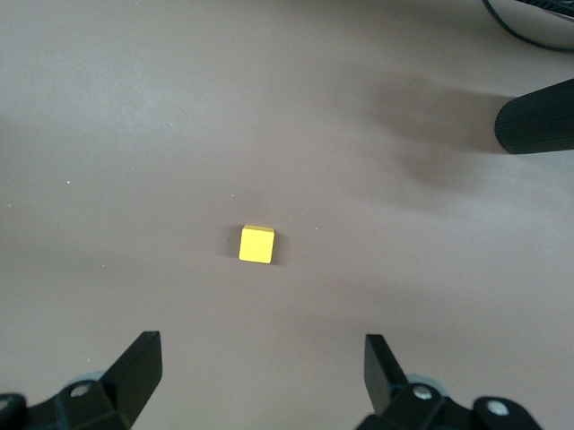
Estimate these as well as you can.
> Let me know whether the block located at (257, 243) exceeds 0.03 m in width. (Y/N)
Y
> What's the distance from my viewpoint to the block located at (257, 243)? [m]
about 0.538 m
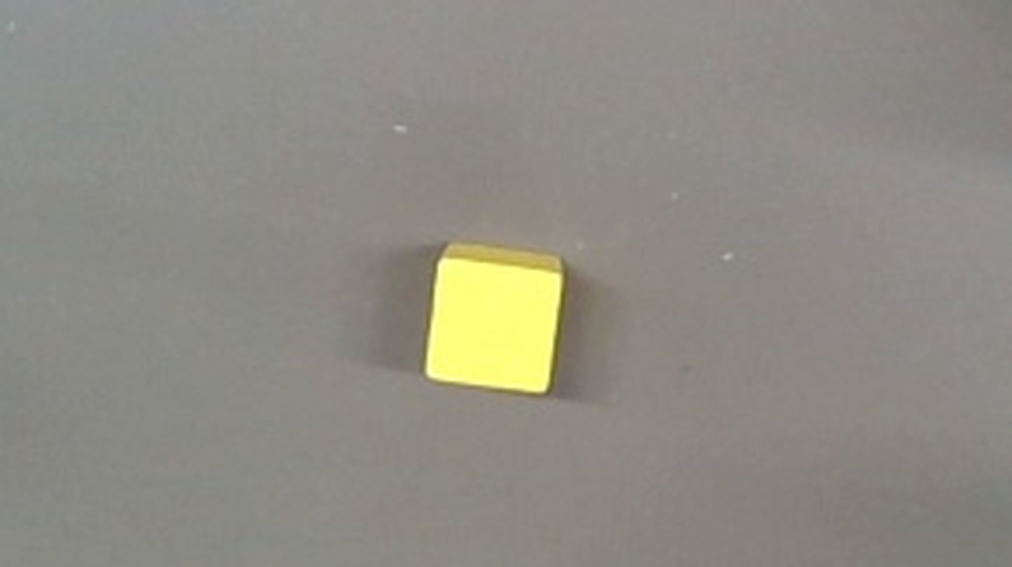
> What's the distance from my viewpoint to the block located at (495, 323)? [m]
about 0.541 m
